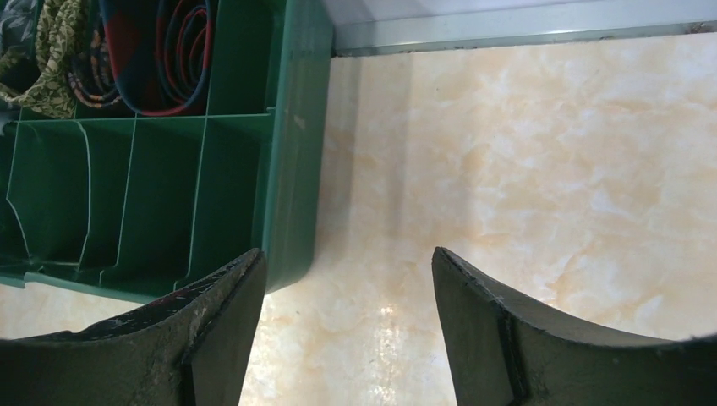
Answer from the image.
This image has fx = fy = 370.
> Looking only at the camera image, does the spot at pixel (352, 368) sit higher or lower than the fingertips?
lower
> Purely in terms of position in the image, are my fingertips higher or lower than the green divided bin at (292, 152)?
lower
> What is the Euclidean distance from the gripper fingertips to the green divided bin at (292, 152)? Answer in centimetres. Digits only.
9.1
